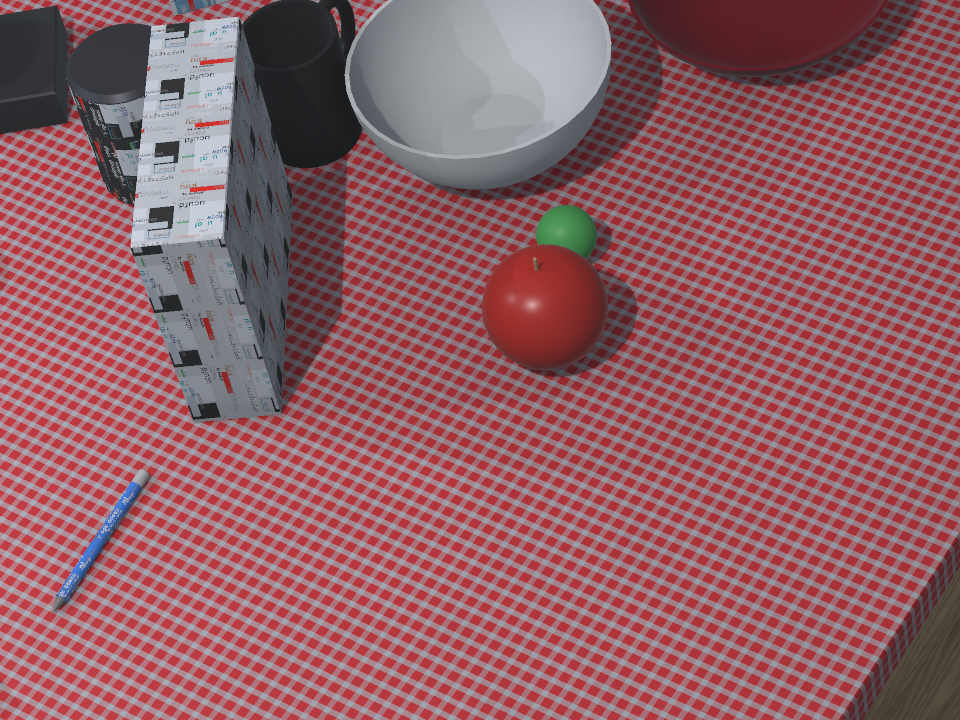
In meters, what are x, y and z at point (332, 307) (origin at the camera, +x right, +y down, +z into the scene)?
(-0.097, -0.035, 2.071)

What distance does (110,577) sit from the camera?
6.429 feet

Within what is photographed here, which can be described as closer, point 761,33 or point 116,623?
point 116,623

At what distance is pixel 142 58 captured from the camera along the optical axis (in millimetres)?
2087

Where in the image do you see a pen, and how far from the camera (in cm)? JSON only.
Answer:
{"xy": [101, 538], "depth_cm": 197.0}

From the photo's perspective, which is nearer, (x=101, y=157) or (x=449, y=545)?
(x=449, y=545)

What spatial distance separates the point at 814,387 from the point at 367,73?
0.389 meters

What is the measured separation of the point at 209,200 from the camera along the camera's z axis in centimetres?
190.8

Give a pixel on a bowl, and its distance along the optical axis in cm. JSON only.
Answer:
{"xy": [479, 85], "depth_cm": 217.0}

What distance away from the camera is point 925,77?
83.45 inches

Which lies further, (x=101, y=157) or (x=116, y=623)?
(x=101, y=157)

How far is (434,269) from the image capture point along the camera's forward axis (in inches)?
81.84

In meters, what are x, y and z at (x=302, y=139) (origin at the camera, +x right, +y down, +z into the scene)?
(-0.120, -0.149, 2.132)

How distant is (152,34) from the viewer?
200.7 cm

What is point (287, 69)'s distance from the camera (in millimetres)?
2081

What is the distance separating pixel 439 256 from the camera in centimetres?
208.5

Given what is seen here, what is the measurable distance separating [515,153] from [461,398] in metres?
0.164

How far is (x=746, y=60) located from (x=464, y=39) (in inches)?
7.65

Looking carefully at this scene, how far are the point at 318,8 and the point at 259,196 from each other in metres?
0.167
